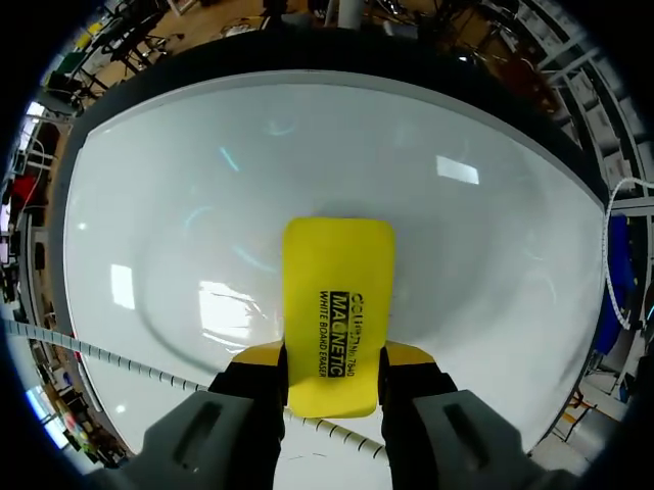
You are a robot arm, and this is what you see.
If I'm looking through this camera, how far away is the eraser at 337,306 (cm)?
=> 8.7 centimeters.
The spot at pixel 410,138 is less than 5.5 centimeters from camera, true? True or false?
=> False.
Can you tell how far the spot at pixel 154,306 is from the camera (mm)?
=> 115 millimeters.
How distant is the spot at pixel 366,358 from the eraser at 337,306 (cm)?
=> 2.8 centimeters.
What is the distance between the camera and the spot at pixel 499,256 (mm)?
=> 121 millimeters.
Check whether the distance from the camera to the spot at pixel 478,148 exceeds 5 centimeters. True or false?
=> True.
